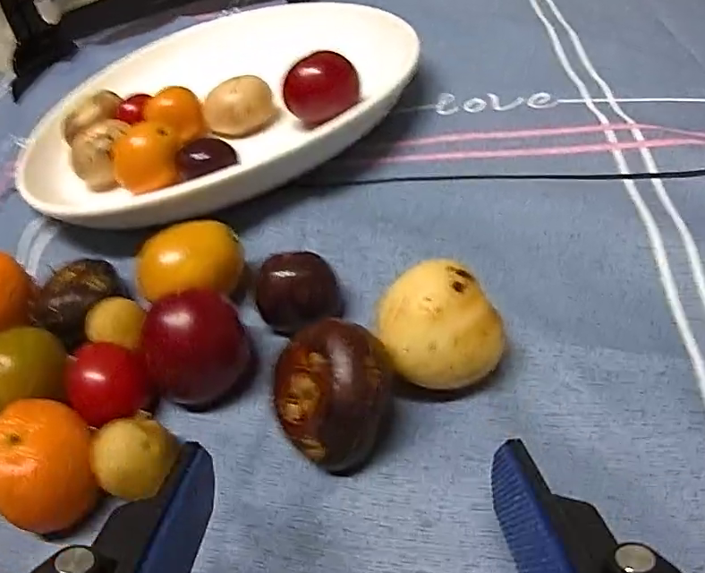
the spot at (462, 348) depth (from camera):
15 cm
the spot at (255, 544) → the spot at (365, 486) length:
4 cm
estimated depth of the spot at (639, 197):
21 cm
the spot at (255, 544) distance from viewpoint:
14 cm
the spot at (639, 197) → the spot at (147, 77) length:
35 cm
